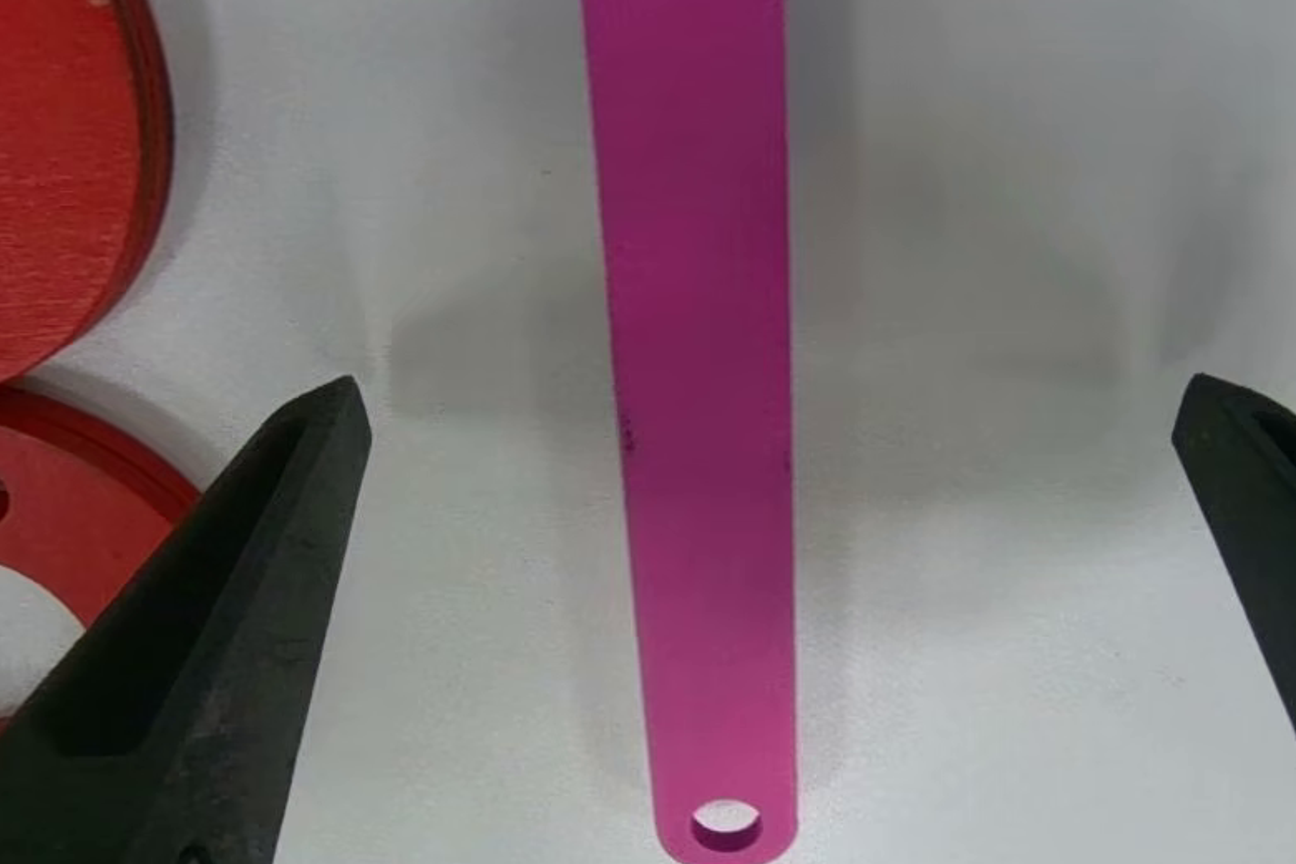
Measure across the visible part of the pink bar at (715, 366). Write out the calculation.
Actual size ≈ 2.0 cm
Opposite edges: (612, 371), (791, 363)
Size in the image = √((791 − 612)² + (371 − 363)²) = 179 px
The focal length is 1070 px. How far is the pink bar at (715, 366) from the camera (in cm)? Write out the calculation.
Depth = focal length × actual size / size in the image = 1070 × 2.0 / 179 = 12.0 cm
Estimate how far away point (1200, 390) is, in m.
0.116
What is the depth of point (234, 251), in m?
0.123
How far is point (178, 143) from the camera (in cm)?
11.8
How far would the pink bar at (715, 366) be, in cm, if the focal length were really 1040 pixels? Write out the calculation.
Depth = focal length × actual size / size in the image = 1040 × 2.0 / 179 = 11.6 cm
